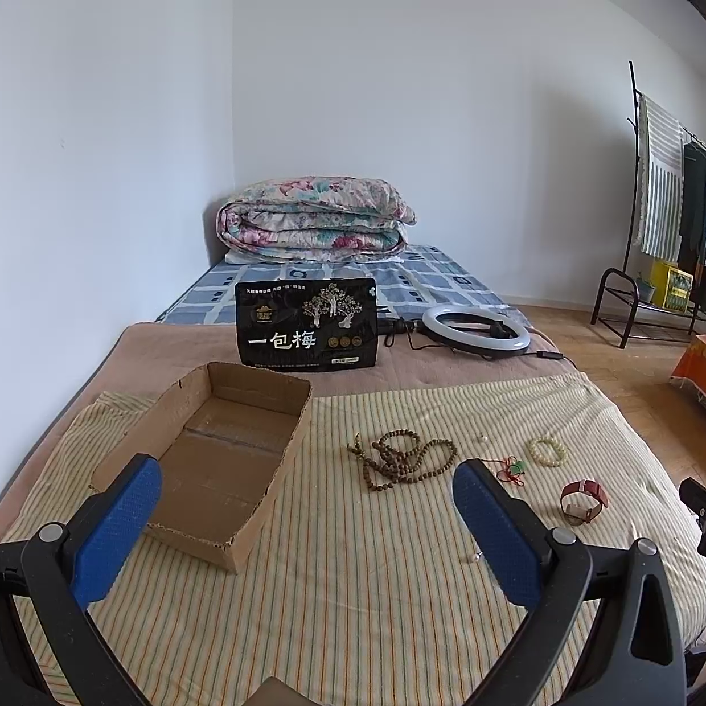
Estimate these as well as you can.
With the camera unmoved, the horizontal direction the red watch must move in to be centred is left.
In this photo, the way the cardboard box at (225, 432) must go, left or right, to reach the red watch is right.
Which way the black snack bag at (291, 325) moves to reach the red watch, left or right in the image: right.
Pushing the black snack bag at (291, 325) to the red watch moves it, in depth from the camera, closer
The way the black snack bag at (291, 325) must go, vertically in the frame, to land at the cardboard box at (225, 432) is down.
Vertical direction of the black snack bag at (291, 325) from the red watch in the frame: up
